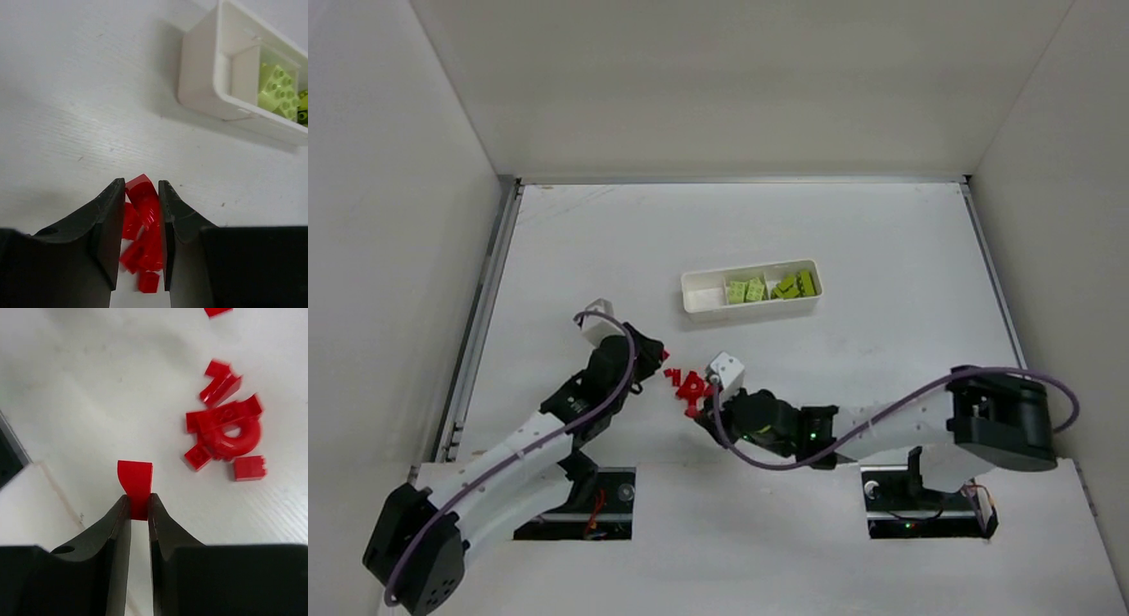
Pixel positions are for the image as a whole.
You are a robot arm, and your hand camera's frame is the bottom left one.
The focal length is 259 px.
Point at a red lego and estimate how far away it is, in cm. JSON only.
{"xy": [136, 479], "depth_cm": 14.0}
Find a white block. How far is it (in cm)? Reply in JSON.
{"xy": [4, 510], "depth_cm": 24.3}
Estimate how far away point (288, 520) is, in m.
0.188
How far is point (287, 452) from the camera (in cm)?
19.8
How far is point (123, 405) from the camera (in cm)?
24.0
